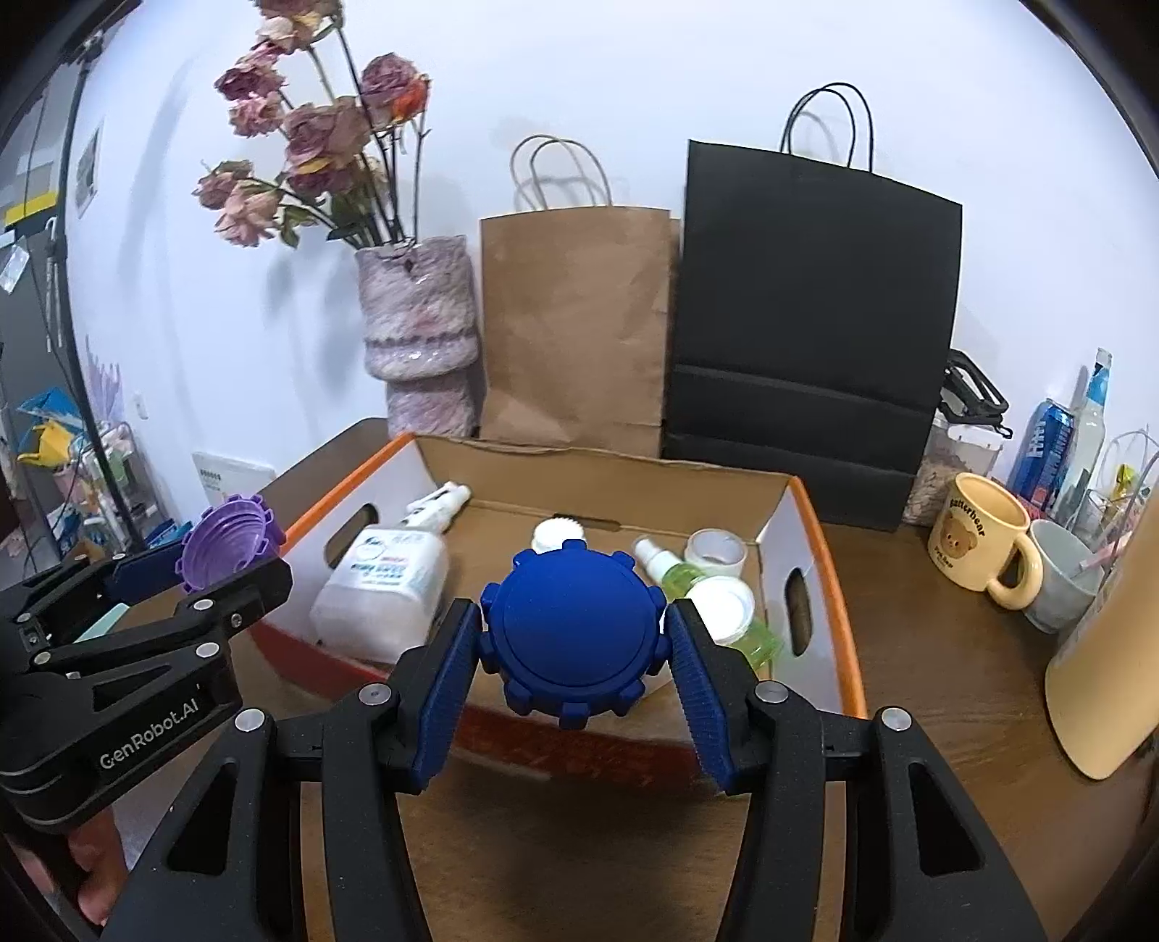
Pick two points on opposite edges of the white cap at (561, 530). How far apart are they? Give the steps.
True span ≈ 4.0 cm
Edges: (531, 543), (579, 523)
Span in pixels = sqrt((579 - 531)^2 + (543 - 523)^2) = 52 px
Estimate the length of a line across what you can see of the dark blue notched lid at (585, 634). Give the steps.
True span ≈ 4.6 cm
Edges: (483, 634), (661, 634)
Span in pixels = 661 - 483 = 178 px
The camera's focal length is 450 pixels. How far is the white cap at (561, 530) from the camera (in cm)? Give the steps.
Depth = focal length * true span / span in pixels = 450 * 4.0 / 52 = 34.6 cm
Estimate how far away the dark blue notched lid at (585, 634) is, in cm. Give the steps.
Depth = focal length * true span / span in pixels = 450 * 4.6 / 178 = 11.6 cm
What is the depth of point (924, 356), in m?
0.28
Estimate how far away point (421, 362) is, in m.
0.42
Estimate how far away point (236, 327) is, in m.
0.61
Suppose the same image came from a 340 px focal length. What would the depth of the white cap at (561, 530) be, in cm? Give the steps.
Depth = focal length * true span / span in pixels = 340 * 4.0 / 52 = 26.2 cm
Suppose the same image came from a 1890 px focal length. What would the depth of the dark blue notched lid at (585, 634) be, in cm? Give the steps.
Depth = focal length * true span / span in pixels = 1890 * 4.6 / 178 = 48.8 cm
